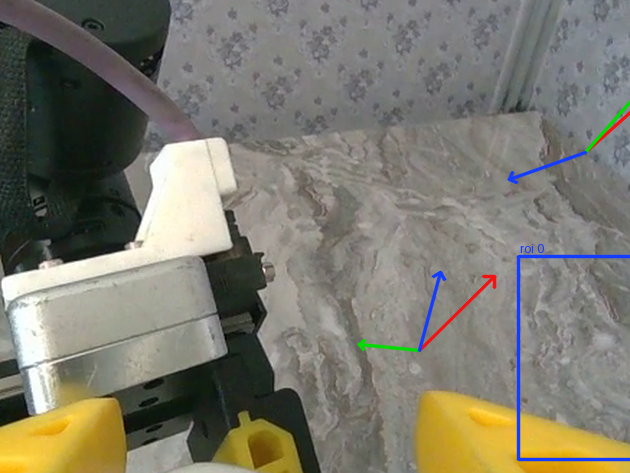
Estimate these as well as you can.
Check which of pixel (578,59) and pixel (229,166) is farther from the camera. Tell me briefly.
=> Out of pixel (578,59) and pixel (229,166), the one further from the camera is pixel (578,59).
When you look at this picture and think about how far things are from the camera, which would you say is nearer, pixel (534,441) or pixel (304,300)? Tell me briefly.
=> Of pixel (534,441) and pixel (304,300), the shallower in depth is pixel (534,441).
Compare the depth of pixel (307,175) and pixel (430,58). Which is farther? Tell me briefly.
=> Between pixel (307,175) and pixel (430,58), the one lying at greater depth is pixel (430,58).
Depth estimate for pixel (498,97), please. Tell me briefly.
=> Looking through the camera, pixel (498,97) is about 85.6 cm away.
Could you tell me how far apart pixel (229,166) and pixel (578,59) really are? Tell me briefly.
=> The 3D distance between pixel (229,166) and pixel (578,59) comes to 72.8 cm.
